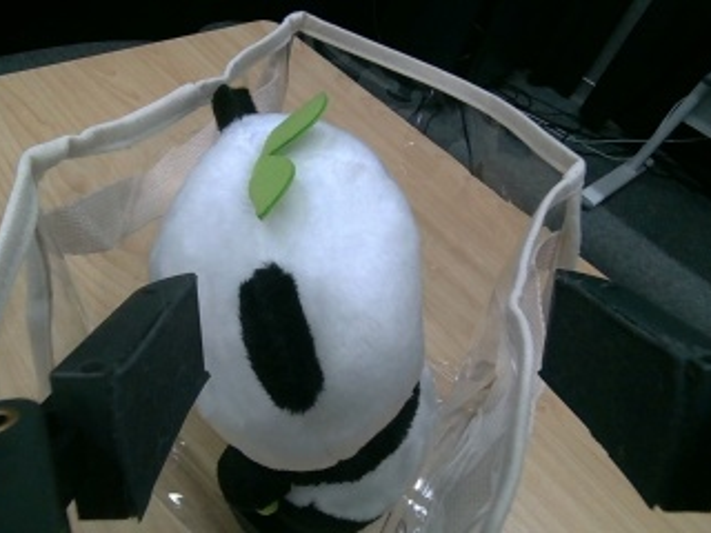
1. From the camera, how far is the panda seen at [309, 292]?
~135 mm
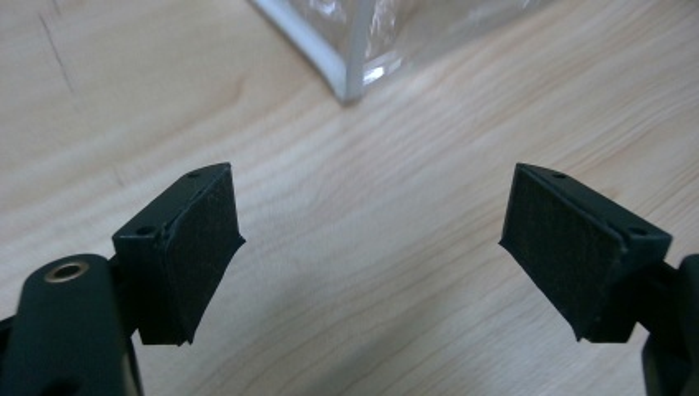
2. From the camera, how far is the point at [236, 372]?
~110 mm
